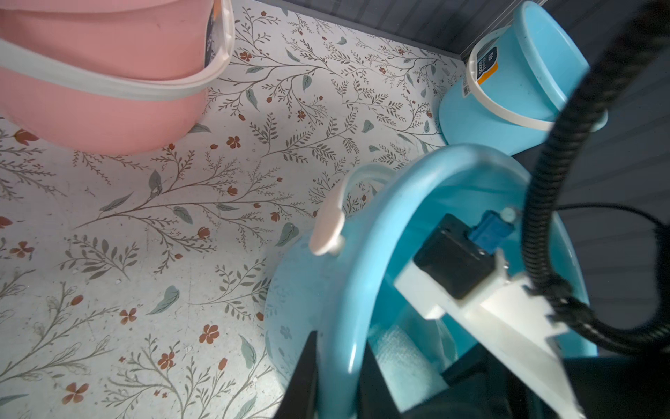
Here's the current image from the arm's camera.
3D dist the point at <77, 93> to the point at <105, 250> - 13 centimeters.
the point at <229, 195> ↔ the point at <332, 314> distance - 24 centimeters.
distance between the point at <289, 173> and the point at <164, 63> - 17 centimeters.
measured depth of the point at <164, 63> - 16 centimeters.
farther-by the point at <229, 195> vs the point at <332, 314> - 20 centimeters.
the point at <141, 135> z-depth - 21 centimeters.
the point at <105, 250> z-depth - 21 centimeters.
the point at <289, 173> depth from viewpoint - 31 centimeters.
